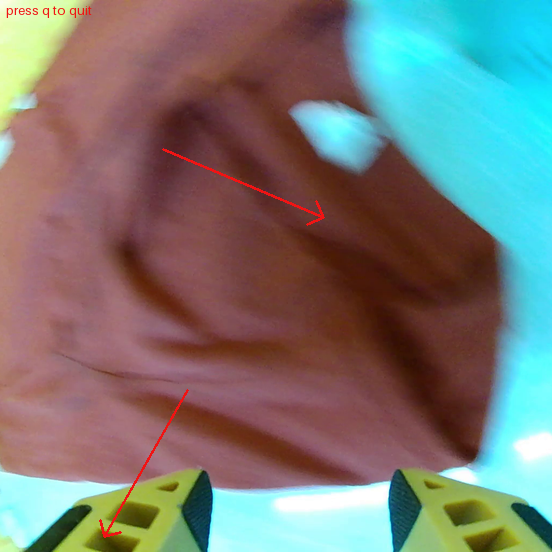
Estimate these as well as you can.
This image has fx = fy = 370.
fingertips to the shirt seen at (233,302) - 94 millimetres
